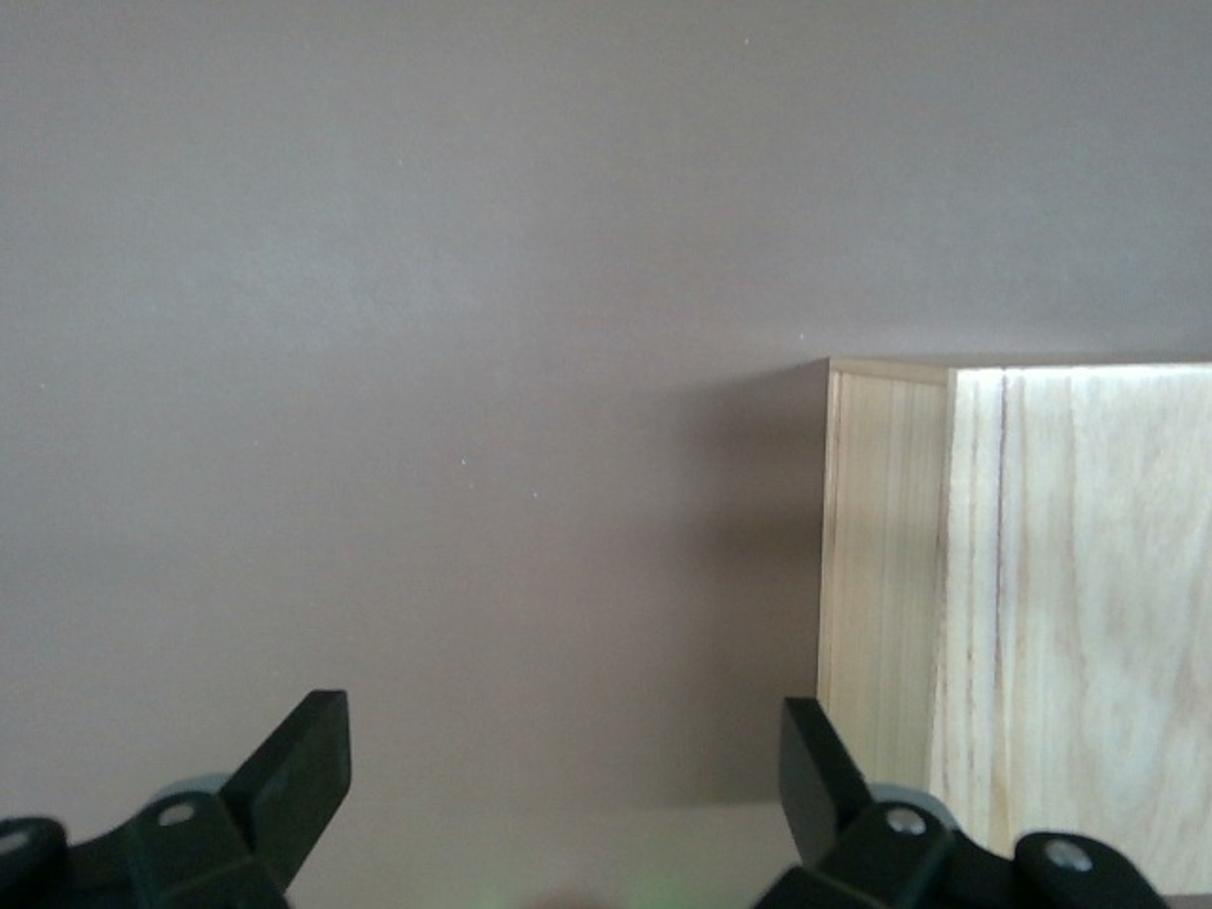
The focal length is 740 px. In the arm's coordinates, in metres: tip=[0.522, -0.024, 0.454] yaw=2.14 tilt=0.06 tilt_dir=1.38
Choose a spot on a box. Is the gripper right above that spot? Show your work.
Box: at (1025, 606)
Where the gripper would land: (576, 466)
Offset right in the picture ≈ 0.267 m
Offset up in the picture ≈ -0.063 m
Picture right, in the arm's axes = (cos(yaw), sin(yaw)) = (cos(2.14), sin(2.14)) = (-0.539, 0.842)
Picture up, in the arm's axes = (-sin(yaw), cos(yaw)) = (-0.842, -0.539)
Move = offset right × picture right + offset up × picture up = 0.267 × (-0.539, 0.842) + (-0.063) × (-0.842, -0.539) = (-0.091, 0.259) m
Goal = tip + move = (0.522, -0.024) + (-0.091, 0.259) = (0.431, 0.235) m
Length of the move = √((-0.091)² + 0.259²) = 0.275 m
Lined up (within 0.02 m)? 0.275 ≥ 0.02, so no
